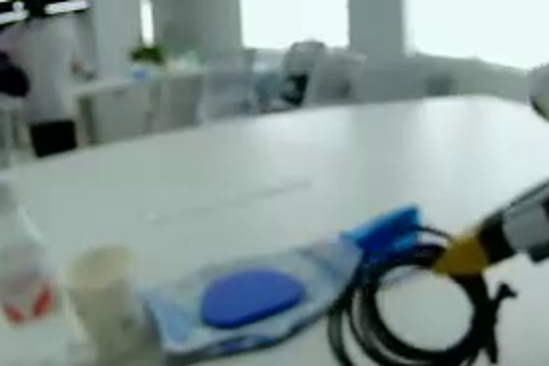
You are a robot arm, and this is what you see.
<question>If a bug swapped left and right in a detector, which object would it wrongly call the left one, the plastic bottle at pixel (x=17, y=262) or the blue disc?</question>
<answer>the blue disc</answer>
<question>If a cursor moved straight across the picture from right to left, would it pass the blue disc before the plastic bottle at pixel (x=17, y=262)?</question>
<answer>yes</answer>
